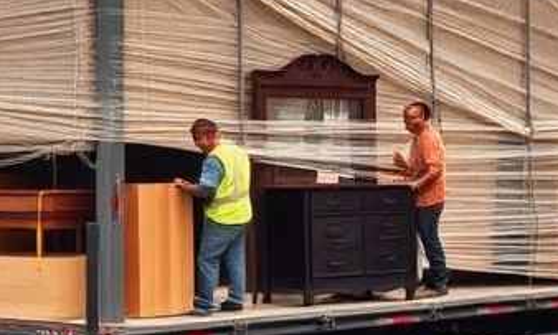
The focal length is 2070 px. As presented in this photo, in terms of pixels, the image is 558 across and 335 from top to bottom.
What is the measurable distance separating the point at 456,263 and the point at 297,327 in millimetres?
2272

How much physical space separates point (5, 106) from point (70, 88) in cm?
55

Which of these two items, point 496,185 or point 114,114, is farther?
point 496,185

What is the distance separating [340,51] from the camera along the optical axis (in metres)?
13.8

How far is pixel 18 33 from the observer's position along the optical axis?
12.6m

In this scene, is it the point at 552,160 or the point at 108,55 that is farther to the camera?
the point at 552,160

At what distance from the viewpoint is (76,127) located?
12.2m

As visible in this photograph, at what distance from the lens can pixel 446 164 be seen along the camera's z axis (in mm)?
14632

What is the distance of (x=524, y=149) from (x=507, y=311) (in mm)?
1465

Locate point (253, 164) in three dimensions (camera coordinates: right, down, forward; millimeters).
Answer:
(-163, -21, 13257)

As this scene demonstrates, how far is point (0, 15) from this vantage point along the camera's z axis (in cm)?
1266

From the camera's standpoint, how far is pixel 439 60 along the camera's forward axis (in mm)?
14649

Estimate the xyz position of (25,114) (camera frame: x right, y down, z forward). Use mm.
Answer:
(-1531, -318, 12466)

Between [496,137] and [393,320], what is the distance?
7.24 ft

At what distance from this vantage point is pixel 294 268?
43.2 ft

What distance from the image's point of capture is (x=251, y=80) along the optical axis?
43.1 ft

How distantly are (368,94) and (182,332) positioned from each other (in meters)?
2.78

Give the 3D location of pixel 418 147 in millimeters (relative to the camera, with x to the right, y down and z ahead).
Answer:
(936, -135, 14046)

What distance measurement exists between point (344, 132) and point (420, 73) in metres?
0.93

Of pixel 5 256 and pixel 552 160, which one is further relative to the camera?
pixel 552 160

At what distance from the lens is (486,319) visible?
14.9m
